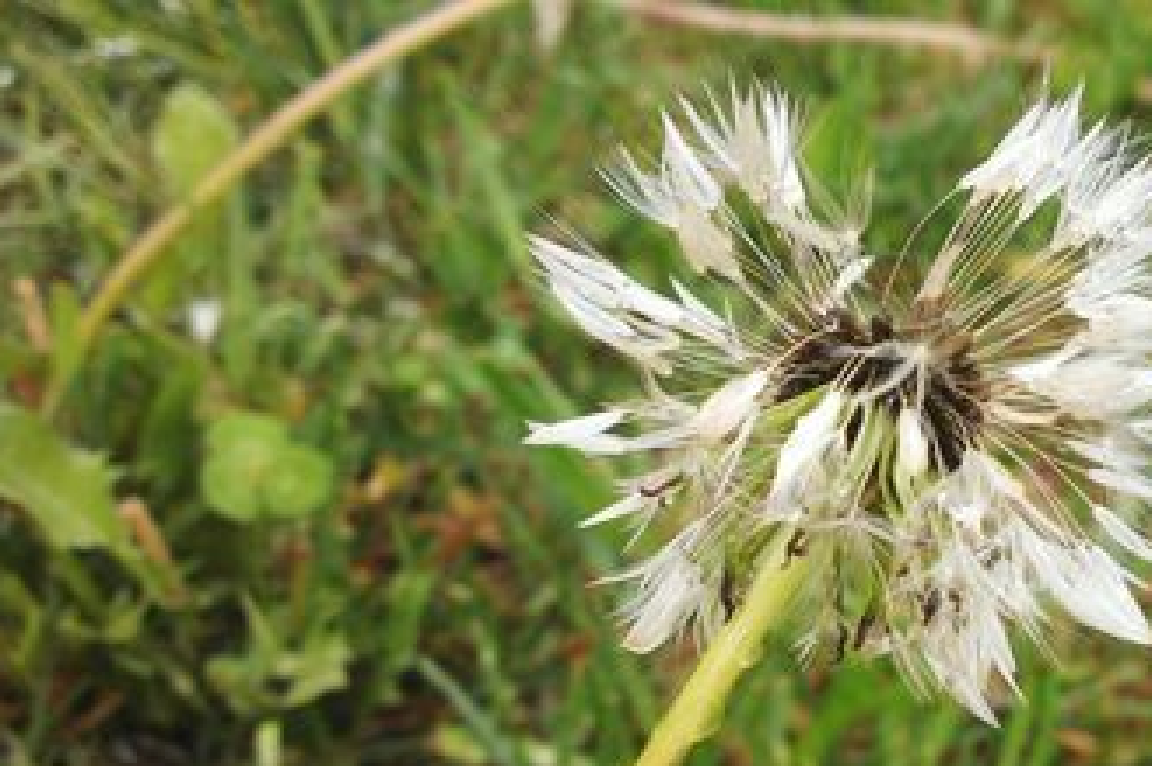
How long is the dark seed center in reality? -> 1.2 cm.
